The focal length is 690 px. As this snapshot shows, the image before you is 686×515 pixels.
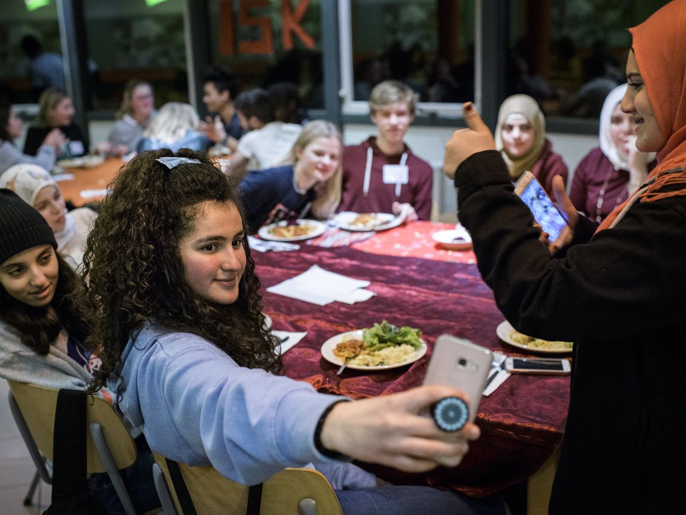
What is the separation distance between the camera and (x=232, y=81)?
6.85m

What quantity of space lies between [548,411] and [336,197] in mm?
2346

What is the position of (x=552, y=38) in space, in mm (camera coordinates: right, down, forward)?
(1656, -1723, 5417)

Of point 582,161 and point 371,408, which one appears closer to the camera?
point 371,408

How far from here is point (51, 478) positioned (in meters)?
2.07

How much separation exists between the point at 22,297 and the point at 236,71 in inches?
235

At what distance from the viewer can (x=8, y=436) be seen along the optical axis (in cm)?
330

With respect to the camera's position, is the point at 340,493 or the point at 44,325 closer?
the point at 340,493

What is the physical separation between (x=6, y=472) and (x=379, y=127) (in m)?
2.79

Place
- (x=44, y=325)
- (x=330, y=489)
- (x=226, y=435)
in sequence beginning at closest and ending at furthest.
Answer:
(x=226, y=435), (x=330, y=489), (x=44, y=325)

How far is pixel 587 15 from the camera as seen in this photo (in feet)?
17.1

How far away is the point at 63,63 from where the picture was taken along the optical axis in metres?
8.53

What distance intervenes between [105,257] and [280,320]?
3.33 ft

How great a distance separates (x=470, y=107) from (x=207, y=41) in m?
6.97

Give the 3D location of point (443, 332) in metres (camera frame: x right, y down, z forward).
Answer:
(0.33, 0.24, 2.22)

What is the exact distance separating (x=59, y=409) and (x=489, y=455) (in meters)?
1.09

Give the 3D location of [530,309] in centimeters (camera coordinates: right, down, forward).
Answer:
(32, 9, 117)

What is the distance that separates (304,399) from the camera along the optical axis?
0.92 metres

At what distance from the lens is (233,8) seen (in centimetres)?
731

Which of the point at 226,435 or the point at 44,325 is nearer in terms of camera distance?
the point at 226,435

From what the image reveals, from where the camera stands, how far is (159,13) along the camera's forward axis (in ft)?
27.0

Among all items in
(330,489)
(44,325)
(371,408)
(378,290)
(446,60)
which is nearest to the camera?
(371,408)

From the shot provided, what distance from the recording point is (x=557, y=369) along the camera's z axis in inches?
74.4
